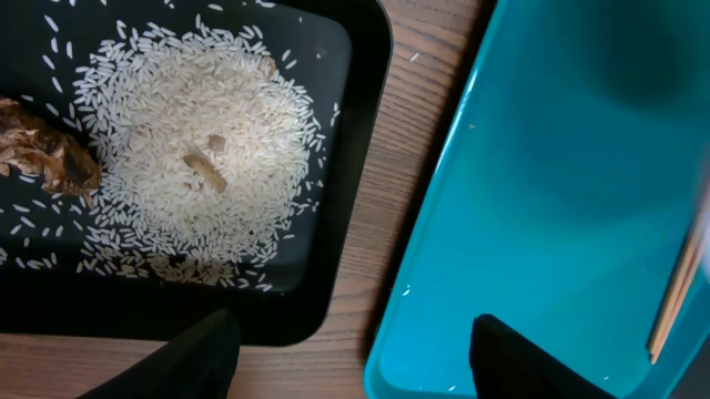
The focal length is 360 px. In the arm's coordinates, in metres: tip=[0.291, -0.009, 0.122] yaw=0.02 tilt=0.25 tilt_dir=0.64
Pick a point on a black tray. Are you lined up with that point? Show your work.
Black tray: at (68, 304)
Where the gripper would land: (310, 191)
Gap right in the image ≈ -0.134 m
Gap up in the image ≈ -0.053 m
Image right, in the arm's axes = (cos(yaw), sin(yaw)) = (cos(0.02), sin(0.02)) = (1.000, 0.020)
Image up, in the arm's axes = (-sin(yaw), cos(yaw)) = (-0.020, 1.000)
Move = gap right * image right + gap up * image up = -0.134 * (1.000, 0.020) + (-0.053) * (-0.020, 1.000) = (-0.133, -0.056) m
New position = tip + move = (0.291, -0.009) + (-0.133, -0.056) = (0.158, -0.065) m
Length of the move = sqrt((-0.133)^2 + (-0.056)^2) = 0.144 m
Lined up (within 0.02 m)? 0.144 >= 0.02, so no
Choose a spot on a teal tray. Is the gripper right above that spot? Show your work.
Teal tray: at (556, 215)
Where the gripper would land: (310, 191)
Gap right in the image ≈ 0.177 m
Gap up in the image ≈ -0.028 m
Image right, in the arm's axes = (cos(yaw), sin(yaw)) = (cos(0.02), sin(0.02)) = (1.000, 0.020)
Image up, in the arm's axes = (-sin(yaw), cos(yaw)) = (-0.020, 1.000)
Move = gap right * image right + gap up * image up = 0.177 * (1.000, 0.020) + (-0.028) * (-0.020, 1.000) = (0.178, -0.024) m
New position = tip + move = (0.291, -0.009) + (0.178, -0.024) = (0.469, -0.033) m
Length of the move = sqrt(0.178^2 + (-0.024)^2) = 0.180 m
Lined up (within 0.02 m)? 0.180 >= 0.02, so no
